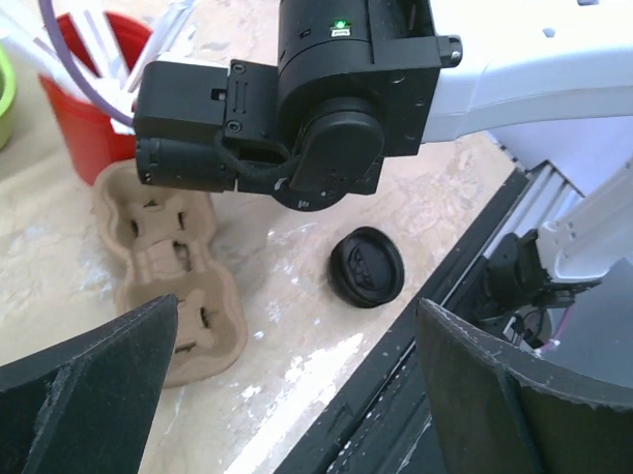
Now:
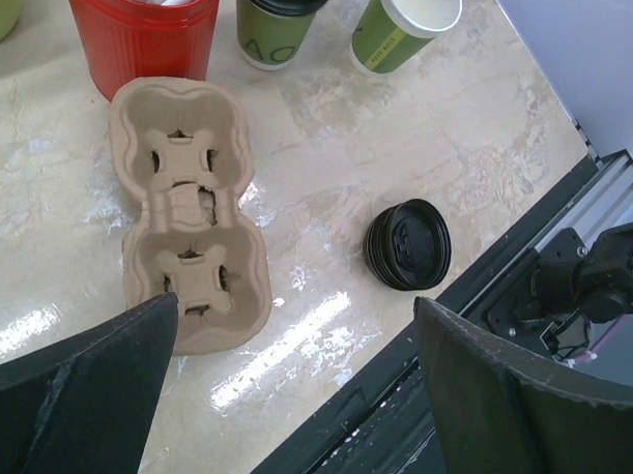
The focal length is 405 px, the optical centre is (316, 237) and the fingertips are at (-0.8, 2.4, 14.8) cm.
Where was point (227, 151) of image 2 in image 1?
[194, 210]
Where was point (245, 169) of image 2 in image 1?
[210, 221]
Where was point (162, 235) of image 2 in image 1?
[146, 286]
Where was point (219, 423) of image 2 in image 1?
[218, 454]
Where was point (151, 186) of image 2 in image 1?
[134, 248]
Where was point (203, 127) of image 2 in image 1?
[172, 195]
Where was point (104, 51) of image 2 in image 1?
[84, 147]
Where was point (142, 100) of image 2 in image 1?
[119, 180]
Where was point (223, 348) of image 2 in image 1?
[210, 373]
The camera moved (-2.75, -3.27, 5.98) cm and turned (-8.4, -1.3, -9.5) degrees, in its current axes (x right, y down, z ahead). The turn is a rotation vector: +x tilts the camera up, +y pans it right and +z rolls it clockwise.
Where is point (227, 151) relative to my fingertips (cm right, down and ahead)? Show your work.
In image 1: (194, 210)
Lens distortion: small
Corrected for the turn = (194, 210) rotated by (8.4, 1.3, 9.5) degrees = (212, 130)
Disparity in y = 130 - 151 = -21 px
Pixels from centre = 130 - 237 = -107 px
Depth = (focal length * move down - pixels from centre * move ahead) / disparity = (405 * (-3.27) - (-107) * 5.98) / (-21) = (-1324.35 - (-639.86)) / (-21) = -684.49 / (-21) = 32.6 cm
Right of the camera = (x - centre x) * depth / focal length = (227 - 316) * 32.6 / 405 = -7.2 cm
Down from the camera = (y - centre y) * depth / focal length = (151 - 237) * 32.6 / 405 = -6.9 cm
From the fingertips = (right, down, depth) - fingertips = (-7.2, -6.9, 32.6) - (-0.8, 2.4, 14.8) = (-6.4, -9.3, 17.8) cm
Between the fingers? no
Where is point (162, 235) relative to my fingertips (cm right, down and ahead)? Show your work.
In image 1: (146, 286)
Lens distortion: small
Corrected for the turn = (146, 286) rotated by (8.4, 1.3, 9.5) degrees = (156, 199)
Disparity in y = 199 - 235 = -36 px
Pixels from centre = 199 - 237 = -38 px
Depth = (focal length * move down - pixels from centre * move ahead) / disparity = (405 * (-3.27) - (-38) * 5.98) / (-36) = (-1324.35 - (-227.24)) / (-36) = -1097.11 / (-36) = 30.5 cm
Right of the camera = (x - centre x) * depth / focal length = (162 - 316) * 30.5 / 405 = -11.6 cm
Down from the camera = (y - centre y) * depth / focal length = (235 - 237) * 30.5 / 405 = -0.2 cm
From the fingertips = (right, down, depth) - fingertips = (-11.6, -0.2, 30.5) - (-0.8, 2.4, 14.8) = (-10.8, -2.6, 15.7) cm
Between the fingers? no
